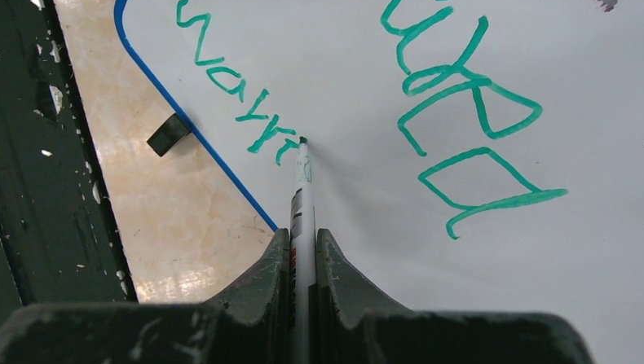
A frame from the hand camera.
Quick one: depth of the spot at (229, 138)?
21.1 cm
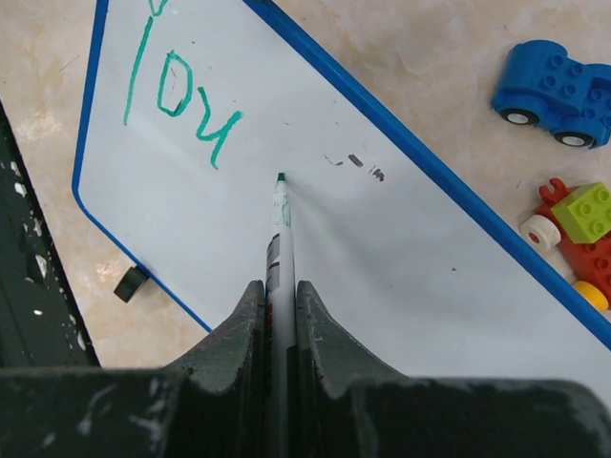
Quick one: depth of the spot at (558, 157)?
34.0 cm
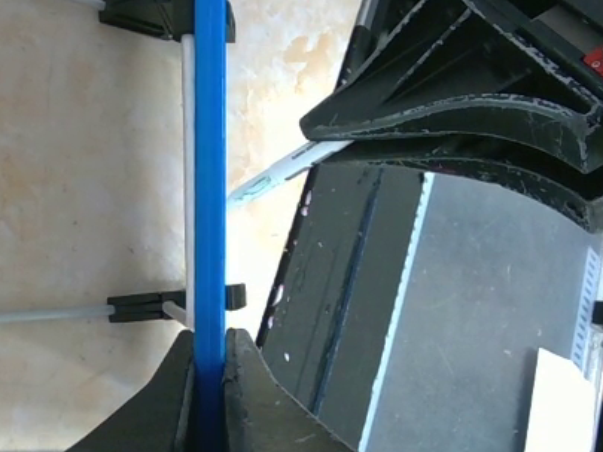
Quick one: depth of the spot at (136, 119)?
32.5 cm
